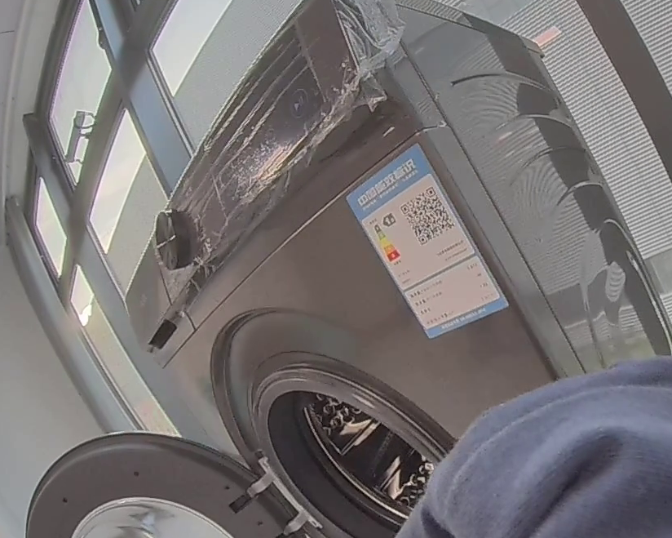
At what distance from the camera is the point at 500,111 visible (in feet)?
1.04

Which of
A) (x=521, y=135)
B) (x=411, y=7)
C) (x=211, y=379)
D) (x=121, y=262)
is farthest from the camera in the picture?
(x=121, y=262)

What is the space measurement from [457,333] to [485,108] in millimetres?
170

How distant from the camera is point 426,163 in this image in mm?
241

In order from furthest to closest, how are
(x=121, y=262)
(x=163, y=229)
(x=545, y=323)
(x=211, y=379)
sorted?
(x=121, y=262) → (x=211, y=379) → (x=163, y=229) → (x=545, y=323)

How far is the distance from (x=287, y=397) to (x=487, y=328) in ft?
1.10

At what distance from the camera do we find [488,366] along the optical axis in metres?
0.26

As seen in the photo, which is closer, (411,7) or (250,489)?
(411,7)

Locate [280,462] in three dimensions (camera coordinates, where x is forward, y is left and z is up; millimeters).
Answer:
(545, 84, -248)

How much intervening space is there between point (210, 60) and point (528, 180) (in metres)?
1.57

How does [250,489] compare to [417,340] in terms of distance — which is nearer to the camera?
[417,340]

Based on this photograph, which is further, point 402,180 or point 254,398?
point 254,398

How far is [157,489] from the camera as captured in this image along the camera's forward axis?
559 millimetres

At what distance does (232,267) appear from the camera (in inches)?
16.02

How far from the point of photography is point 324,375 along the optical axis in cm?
39.8

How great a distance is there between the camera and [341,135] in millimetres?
269

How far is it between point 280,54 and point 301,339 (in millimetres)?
235

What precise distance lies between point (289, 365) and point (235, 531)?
1.007 feet

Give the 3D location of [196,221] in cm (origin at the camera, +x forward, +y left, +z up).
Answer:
(42.0, 13.3, 4.5)

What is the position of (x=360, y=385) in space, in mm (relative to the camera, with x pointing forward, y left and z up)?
(375, -19, -102)

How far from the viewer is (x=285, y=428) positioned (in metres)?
0.55

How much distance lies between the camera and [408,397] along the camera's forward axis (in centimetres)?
33.6

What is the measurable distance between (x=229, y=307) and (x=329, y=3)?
29.2 cm
